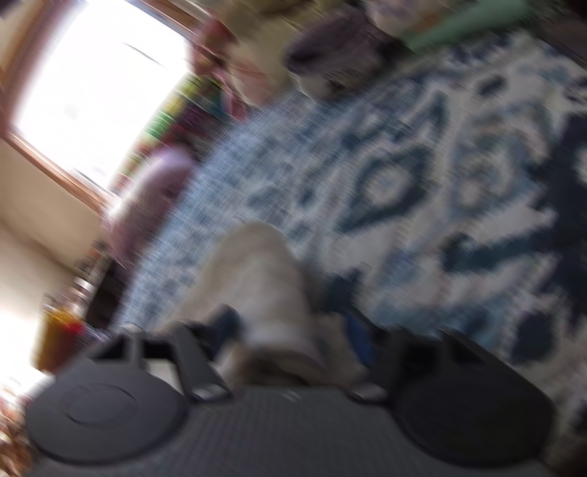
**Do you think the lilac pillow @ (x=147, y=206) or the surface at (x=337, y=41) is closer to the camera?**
The surface at (x=337, y=41)

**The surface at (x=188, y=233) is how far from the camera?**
22.6 inches

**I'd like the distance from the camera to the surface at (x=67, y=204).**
62.7 inches

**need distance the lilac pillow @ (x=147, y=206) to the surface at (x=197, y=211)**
27.7 inches

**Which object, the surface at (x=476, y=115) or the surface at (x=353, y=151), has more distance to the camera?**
The surface at (x=353, y=151)

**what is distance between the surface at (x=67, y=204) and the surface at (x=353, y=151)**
89.0 inches

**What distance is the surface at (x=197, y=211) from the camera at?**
26.8 inches

